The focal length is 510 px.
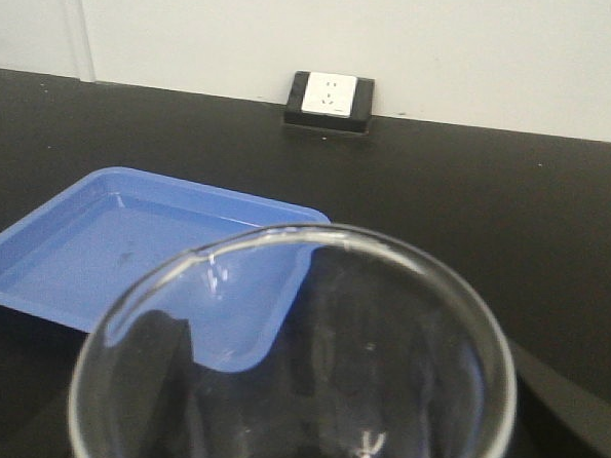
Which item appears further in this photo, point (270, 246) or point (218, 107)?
point (218, 107)

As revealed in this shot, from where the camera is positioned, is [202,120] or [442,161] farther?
[202,120]

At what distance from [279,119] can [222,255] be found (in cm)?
82.9

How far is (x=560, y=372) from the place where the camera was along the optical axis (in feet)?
1.535

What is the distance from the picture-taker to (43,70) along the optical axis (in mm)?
1058

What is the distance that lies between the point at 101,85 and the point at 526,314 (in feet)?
2.884

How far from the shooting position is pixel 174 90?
3.301ft

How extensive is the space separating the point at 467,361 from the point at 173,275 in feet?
0.203

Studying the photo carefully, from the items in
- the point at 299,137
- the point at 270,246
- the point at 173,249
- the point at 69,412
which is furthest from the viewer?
the point at 299,137

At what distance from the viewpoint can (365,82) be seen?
2.989 ft

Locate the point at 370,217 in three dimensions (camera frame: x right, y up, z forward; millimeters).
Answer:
(85, 15, 664)

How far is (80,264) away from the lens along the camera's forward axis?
1.832ft

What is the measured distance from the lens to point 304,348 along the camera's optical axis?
4.61 inches

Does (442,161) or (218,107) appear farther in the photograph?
(218,107)

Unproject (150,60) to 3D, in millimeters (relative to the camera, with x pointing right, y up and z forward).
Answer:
(-304, 332, 993)

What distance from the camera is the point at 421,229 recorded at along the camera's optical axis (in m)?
0.645

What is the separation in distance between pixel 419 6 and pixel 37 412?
778 mm

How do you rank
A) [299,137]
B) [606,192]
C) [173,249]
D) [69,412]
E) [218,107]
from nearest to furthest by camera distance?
1. [69,412]
2. [173,249]
3. [606,192]
4. [299,137]
5. [218,107]

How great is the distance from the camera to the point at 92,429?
8.2cm

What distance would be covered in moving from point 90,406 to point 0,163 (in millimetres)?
775

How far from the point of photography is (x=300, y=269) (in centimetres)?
11.5

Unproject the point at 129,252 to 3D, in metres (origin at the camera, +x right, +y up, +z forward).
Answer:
(-0.200, -0.026, 0.580)

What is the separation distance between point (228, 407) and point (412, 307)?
4.5 centimetres
